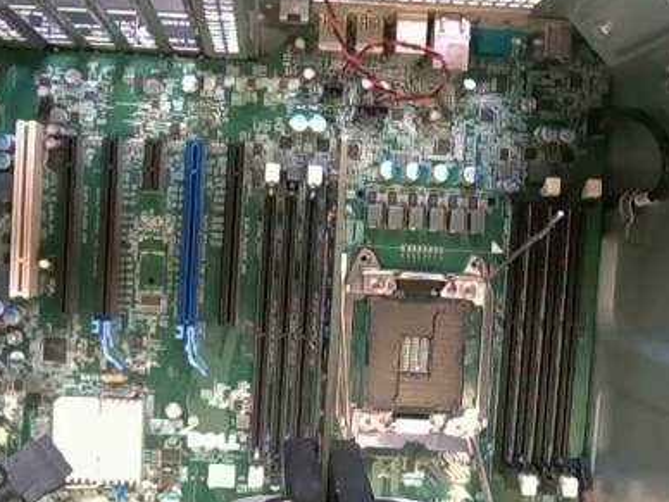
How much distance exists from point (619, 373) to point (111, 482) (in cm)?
25.4

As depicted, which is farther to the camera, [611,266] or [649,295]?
[611,266]

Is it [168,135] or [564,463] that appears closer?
[168,135]

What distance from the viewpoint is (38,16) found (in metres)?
0.276

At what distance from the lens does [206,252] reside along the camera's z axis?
333 millimetres

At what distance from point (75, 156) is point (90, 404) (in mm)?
122

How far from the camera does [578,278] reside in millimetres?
356

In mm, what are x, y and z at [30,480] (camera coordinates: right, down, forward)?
(-124, 94, 262)

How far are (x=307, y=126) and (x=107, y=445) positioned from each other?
7.30 inches

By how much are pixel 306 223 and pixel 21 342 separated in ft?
0.505

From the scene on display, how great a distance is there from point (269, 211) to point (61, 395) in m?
0.139

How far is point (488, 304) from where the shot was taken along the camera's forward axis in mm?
350

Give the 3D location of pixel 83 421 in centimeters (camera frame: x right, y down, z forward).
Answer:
(-12.4, 8.5, 32.3)

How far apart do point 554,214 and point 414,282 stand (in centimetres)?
7.8

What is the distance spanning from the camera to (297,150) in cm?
33.8

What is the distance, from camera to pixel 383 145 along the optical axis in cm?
34.3

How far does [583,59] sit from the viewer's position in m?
0.354

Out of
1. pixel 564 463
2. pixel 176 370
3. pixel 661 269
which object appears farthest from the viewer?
pixel 564 463

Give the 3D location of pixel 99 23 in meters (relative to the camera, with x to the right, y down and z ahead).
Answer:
(-0.101, -0.098, 0.283)

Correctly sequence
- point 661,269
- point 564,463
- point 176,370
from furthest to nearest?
1. point 564,463
2. point 176,370
3. point 661,269

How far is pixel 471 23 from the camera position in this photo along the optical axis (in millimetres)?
326

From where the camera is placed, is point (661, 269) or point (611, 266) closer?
point (661, 269)

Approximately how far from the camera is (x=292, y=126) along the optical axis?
32.9cm
